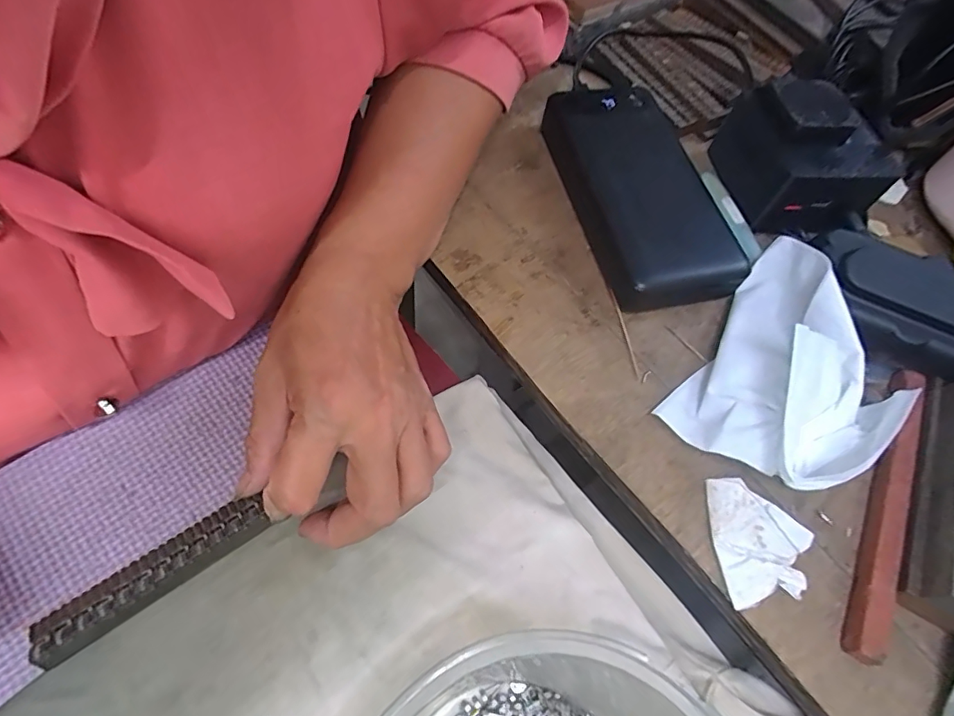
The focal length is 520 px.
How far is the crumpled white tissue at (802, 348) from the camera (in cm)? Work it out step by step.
Endpoints: (824, 254), (692, 446)
Real size ≈ 11.5 cm
Size in pixels = √((824 − 692)² + (446 − 254)²) = 233 px
Distance = focal length × real size ÷ size in pixels = 520 × 11.5 ÷ 233 = 25.7 cm
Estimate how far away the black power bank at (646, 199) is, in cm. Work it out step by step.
Endpoints: (572, 90), (692, 303)
Real size ≈ 14.7 cm
Size in pixels = √((692 − 572)² + (303 − 90)²) = 244 px
Distance = focal length × real size ÷ size in pixels = 520 × 14.7 ÷ 244 = 31.3 cm
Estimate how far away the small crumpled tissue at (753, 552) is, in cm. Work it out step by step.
Endpoints: (737, 477), (737, 610)
Real size ≈ 5.9 cm
Size in pixels = 610 − 477 = 133 px
Distance = focal length × real size ÷ size in pixels = 520 × 5.9 ÷ 133 = 23.1 cm
